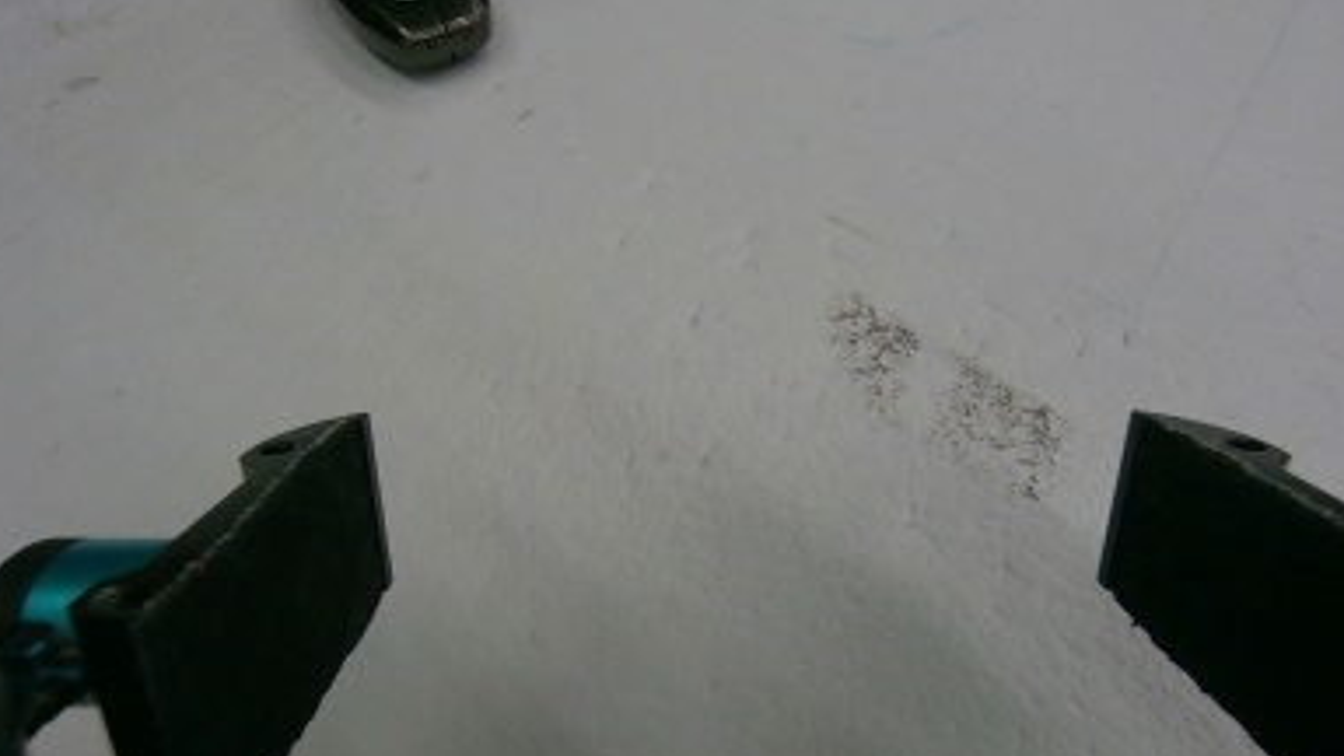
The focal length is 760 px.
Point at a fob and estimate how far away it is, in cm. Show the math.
Location: (421, 29)
Edges: (355, 31), (488, 31)
Span in pixels = 488 − 355 = 133 px
Physical span ≈ 3.6 cm
Depth = focal length × physical span ÷ span in pixels = 760 × 3.6 ÷ 133 = 20.6 cm
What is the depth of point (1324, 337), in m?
0.152
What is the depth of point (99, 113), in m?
0.200
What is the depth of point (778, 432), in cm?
14.4
